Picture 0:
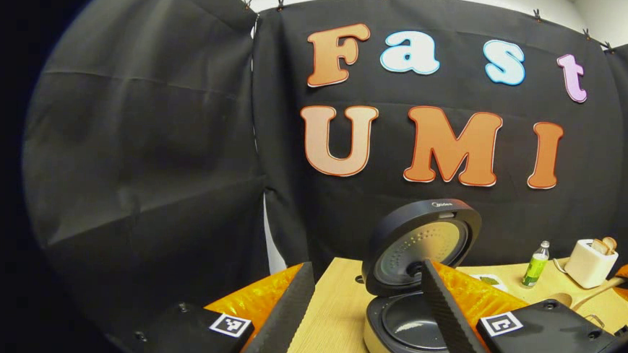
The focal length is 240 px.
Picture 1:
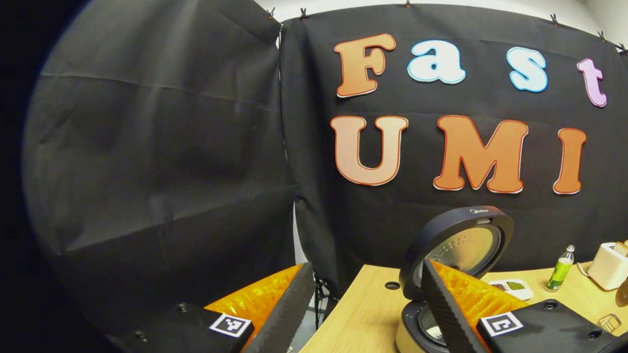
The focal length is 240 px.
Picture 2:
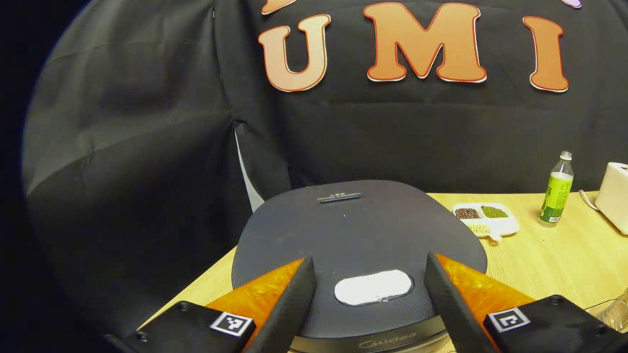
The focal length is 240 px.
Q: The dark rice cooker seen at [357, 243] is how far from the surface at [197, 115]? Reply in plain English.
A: Looks like 35.0 in.
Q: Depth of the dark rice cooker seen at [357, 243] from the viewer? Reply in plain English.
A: About 7.3 in.
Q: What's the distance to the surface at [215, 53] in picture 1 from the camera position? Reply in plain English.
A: 26.4 in.
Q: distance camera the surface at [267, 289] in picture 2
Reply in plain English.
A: I'd estimate 4.4 in.
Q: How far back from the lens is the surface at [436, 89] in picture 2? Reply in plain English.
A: Somewhere near 22.1 in.
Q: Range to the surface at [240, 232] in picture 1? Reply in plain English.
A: The depth is 31.3 in.
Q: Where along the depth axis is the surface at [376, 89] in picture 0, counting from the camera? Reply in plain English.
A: Its depth is about 32.0 in.
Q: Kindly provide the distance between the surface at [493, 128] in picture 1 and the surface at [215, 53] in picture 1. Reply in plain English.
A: Looks like 42.4 in.
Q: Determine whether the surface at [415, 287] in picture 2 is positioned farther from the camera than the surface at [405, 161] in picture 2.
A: nope
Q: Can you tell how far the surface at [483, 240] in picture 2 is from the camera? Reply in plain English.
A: It's roughly 14.6 in from the lens.
